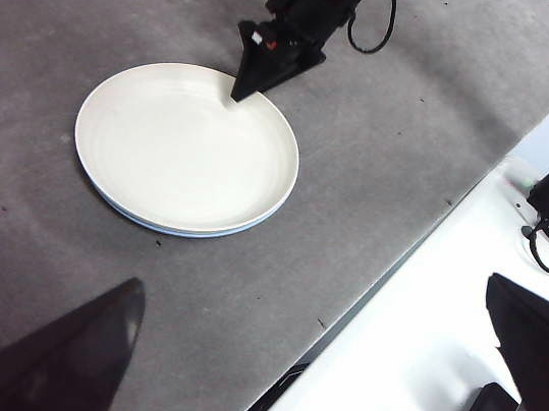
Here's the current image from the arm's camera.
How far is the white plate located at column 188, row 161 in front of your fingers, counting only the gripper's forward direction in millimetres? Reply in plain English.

For the fingertips to be even with the white plate, the arm must advance 330mm.

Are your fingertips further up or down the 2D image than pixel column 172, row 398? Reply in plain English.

The fingertips are further up in the 2D image.

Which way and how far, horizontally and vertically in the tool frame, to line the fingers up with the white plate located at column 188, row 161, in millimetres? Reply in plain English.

The in-plane displacement from the gripper axis to the white plate located at column 188, row 161 amounts to 128mm to the left and 74mm down.

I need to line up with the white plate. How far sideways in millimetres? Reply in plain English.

To be in line with the white plate, the fingertips should slide 128mm to the left.

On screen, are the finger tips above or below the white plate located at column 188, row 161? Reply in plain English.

The finger tips appear below the white plate located at column 188, row 161 in the image.

